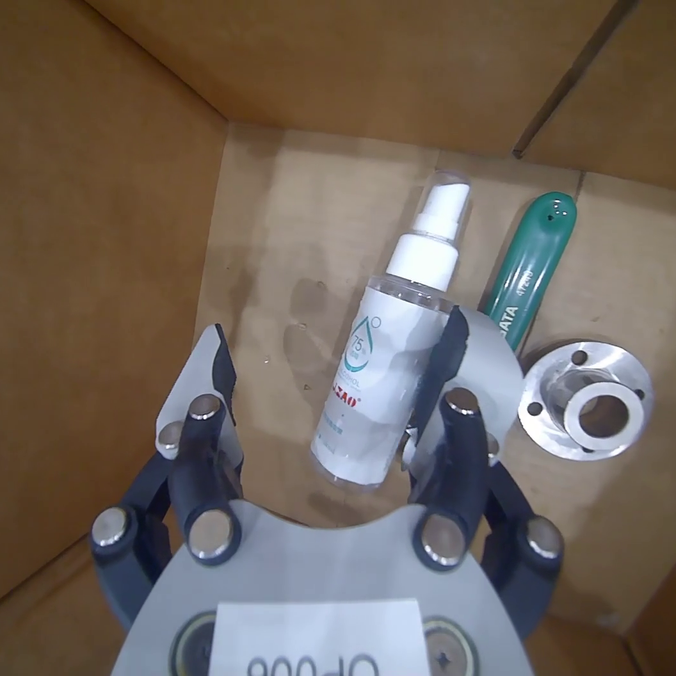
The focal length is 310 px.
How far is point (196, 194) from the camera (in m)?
0.16
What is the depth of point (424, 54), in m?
0.09
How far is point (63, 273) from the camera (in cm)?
11.4
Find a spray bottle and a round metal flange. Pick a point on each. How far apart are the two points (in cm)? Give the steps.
Spray bottle: pixel (404, 310), depth ≈ 12.0 cm
Round metal flange: pixel (605, 383), depth ≈ 11.6 cm
Offset in the image plane ≈ 8.7 cm
Depth offset = 12.0 - 11.6 = 0.4 cm
Straight-line distance = sqrt(offset in the image plane^2 + depth offset^2) = sqrt(8.7^2 + 0.4^2) = 8.7 cm
